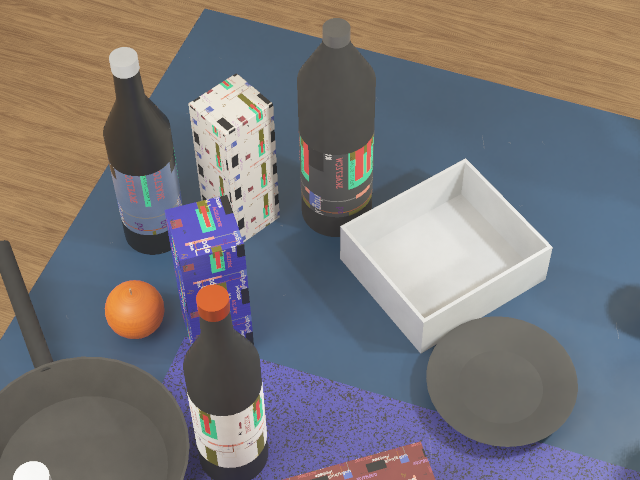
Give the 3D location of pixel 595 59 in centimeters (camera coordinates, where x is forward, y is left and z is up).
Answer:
(263.1, -55.8, 36.5)

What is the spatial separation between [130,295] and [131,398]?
4.59 inches

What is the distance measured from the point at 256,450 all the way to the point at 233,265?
0.643ft

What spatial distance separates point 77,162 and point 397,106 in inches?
36.96

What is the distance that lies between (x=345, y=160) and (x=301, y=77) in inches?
4.53

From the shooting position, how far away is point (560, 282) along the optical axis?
1558 mm

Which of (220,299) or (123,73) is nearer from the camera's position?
(220,299)

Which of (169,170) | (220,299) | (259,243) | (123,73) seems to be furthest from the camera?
(259,243)

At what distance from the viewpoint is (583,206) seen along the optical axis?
1628 mm

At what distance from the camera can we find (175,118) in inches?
67.93

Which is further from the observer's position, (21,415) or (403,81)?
(403,81)

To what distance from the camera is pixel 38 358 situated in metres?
1.448

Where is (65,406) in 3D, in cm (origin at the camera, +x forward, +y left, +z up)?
(145.9, 28.6, -18.7)

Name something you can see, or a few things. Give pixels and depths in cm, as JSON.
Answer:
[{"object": "bottle", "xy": [336, 131], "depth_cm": 144.7}]

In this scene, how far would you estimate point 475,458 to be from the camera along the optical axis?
4.654ft

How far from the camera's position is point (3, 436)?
1428 millimetres

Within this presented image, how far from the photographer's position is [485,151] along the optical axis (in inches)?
66.31

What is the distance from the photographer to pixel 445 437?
1.434 meters
